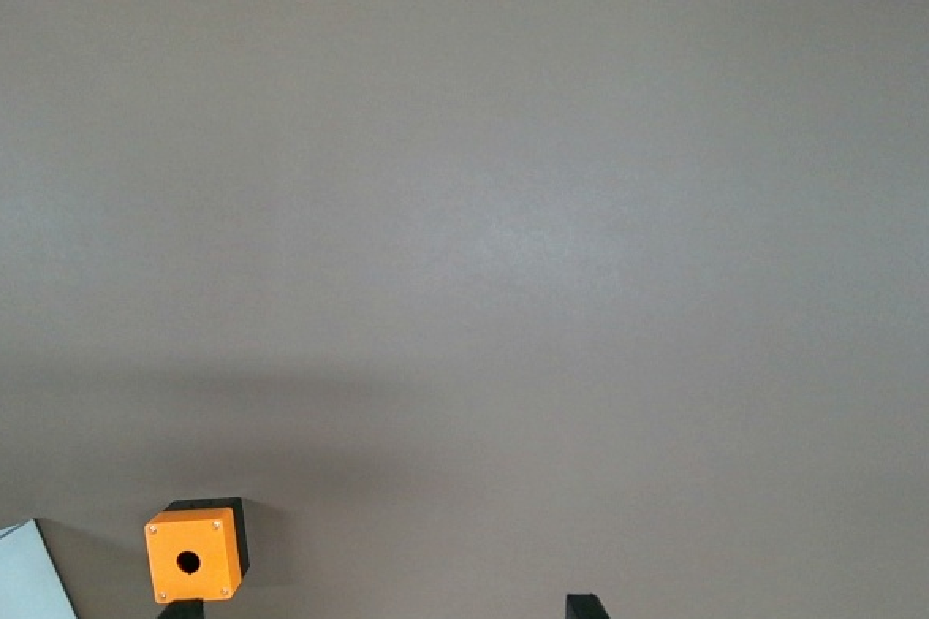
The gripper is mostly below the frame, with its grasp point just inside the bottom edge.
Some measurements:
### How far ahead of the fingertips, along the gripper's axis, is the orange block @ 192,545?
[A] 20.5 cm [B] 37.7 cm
B

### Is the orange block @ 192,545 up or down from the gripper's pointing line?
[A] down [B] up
A

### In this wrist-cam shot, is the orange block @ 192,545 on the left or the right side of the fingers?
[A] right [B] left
B

